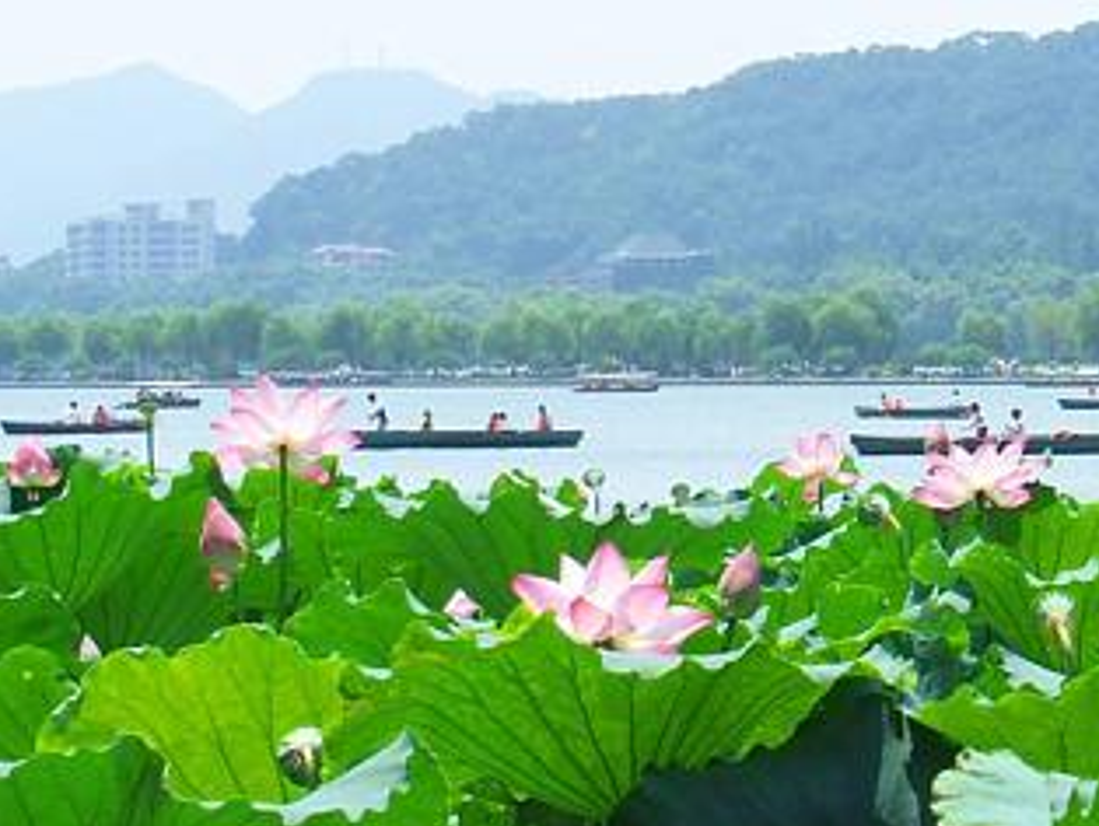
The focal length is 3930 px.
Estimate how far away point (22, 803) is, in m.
3.45
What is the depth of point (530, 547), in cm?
432.9
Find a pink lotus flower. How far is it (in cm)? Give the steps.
Location: (614, 603)
Edges: (512, 579), (708, 624)
Size in pixels = sqrt((708 - 512)**2 + (624 - 579)**2) = 201 px
Actual size ~ 18.6 cm
Depth = focal length * actual size / size in pixels = 3930 * 18.6 / 201 = 363.7 cm
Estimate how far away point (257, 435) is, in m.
4.32
